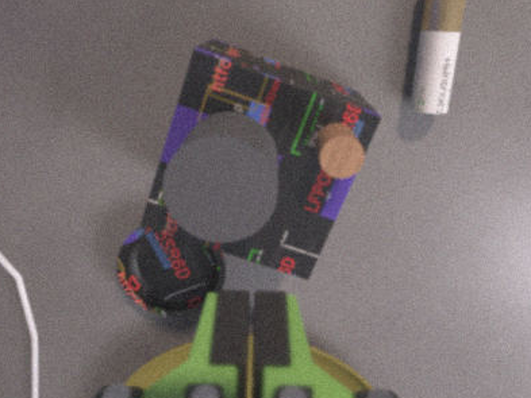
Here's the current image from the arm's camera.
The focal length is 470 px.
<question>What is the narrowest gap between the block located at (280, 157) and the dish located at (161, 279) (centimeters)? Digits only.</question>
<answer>2.1</answer>
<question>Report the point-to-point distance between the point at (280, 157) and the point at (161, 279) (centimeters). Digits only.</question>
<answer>15.4</answer>
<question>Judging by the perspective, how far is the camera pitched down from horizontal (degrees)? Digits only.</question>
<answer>67</answer>
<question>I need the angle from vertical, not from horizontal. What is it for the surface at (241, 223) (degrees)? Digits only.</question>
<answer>90</answer>
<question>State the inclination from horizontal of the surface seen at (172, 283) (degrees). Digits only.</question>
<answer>0</answer>
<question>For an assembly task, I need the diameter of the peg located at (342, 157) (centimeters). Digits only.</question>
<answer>1.9</answer>
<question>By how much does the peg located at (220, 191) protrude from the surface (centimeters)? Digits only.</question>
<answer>4.2</answer>
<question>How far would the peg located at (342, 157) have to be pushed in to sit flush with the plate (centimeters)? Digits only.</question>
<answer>2.3</answer>
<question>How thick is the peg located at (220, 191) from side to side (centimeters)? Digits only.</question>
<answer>4.6</answer>
